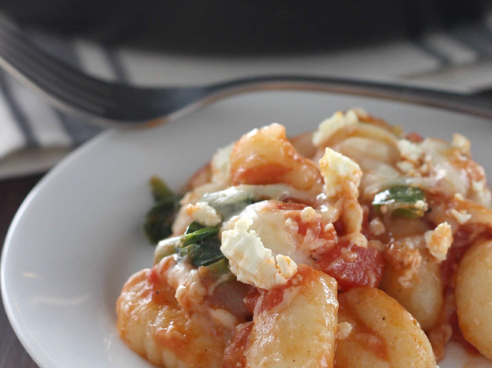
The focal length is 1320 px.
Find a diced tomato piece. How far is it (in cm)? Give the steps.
Position in the image: (355, 267)
Edge pixels: (319, 264), (383, 269)
Apparent size = √((383 − 319)² + (269 − 264)²) = 64 px
Actual size ≈ 1.5 cm
Distance = focal length × actual size ÷ apparent size = 1320 × 1.5 ÷ 64 = 30.9 cm
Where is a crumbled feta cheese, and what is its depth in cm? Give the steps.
Position in the image: (254, 257)
Edge pixels: (224, 230), (284, 284)
Apparent size = √((284 − 224)² + (284 − 230)²) = 81 px
Actual size ≈ 1.9 cm
Distance = focal length × actual size ÷ apparent size = 1320 × 1.9 ÷ 81 = 31.0 cm
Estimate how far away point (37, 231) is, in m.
0.35
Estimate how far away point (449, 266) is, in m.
0.33
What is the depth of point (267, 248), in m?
0.31
